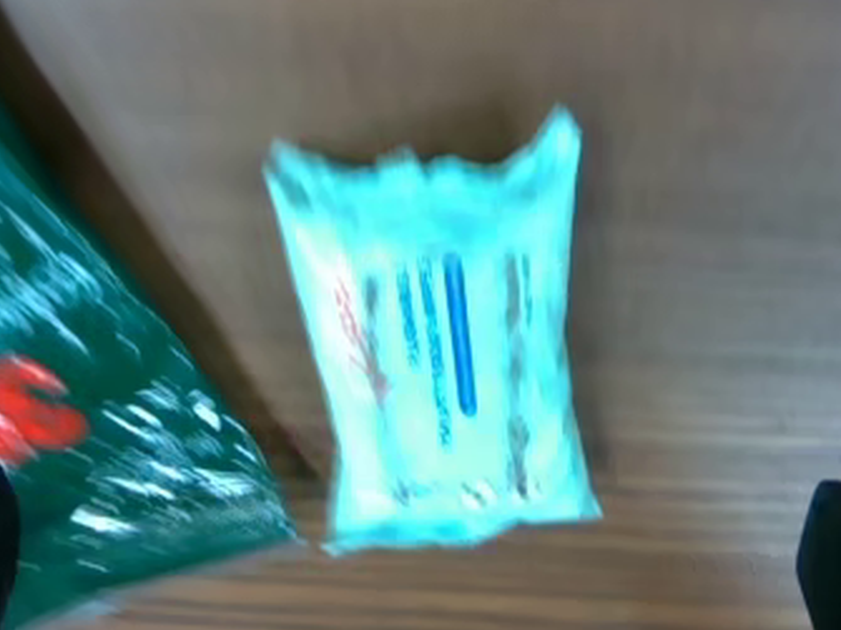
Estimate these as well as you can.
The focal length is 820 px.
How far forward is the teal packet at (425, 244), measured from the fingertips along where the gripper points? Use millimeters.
I'd say 105 millimeters.
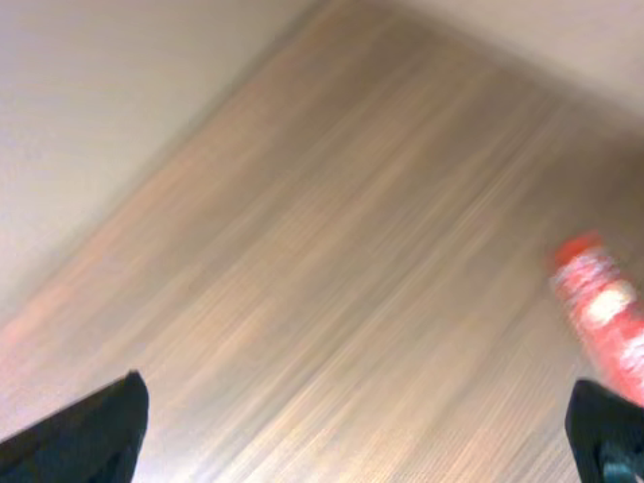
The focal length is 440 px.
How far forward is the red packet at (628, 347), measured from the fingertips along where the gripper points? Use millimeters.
I'd say 157 millimeters.
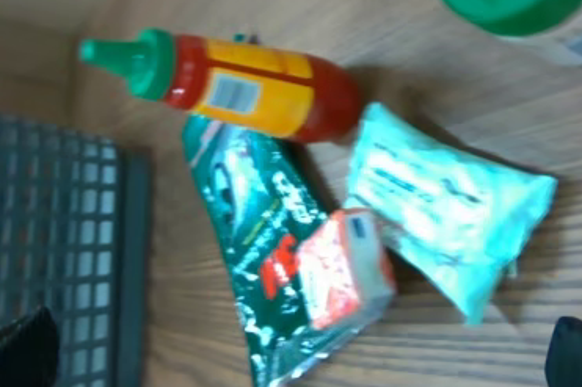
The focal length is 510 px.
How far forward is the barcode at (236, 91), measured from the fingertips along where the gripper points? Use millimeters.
I'd say 218 millimeters.
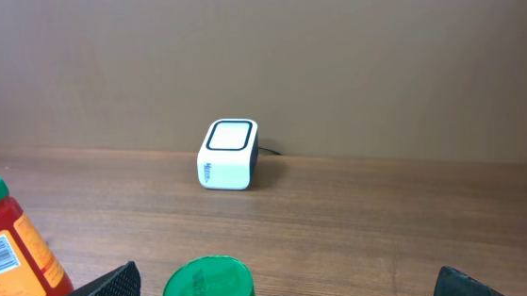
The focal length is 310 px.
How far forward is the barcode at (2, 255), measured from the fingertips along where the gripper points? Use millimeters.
I'd say 112 millimeters.
